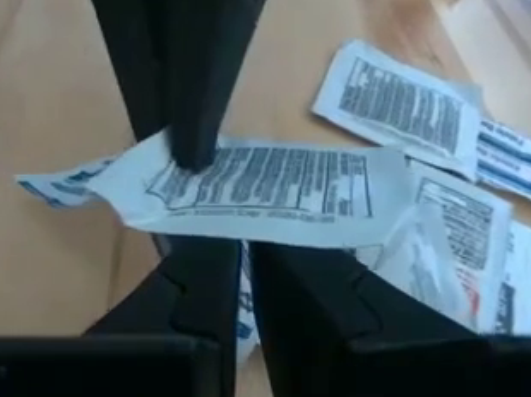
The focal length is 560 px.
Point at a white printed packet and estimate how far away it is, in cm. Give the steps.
Location: (387, 101)
Endpoints: (328, 74), (477, 140)
Size in the image = √((477 − 328)² + (140 − 74)²) = 163 px
Real size ≈ 5.8 cm
Distance = focal length × real size / size in the image = 560 × 5.8 / 163 = 19.9 cm
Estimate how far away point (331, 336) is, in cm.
6.1
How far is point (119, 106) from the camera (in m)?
0.170
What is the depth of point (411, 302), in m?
0.066
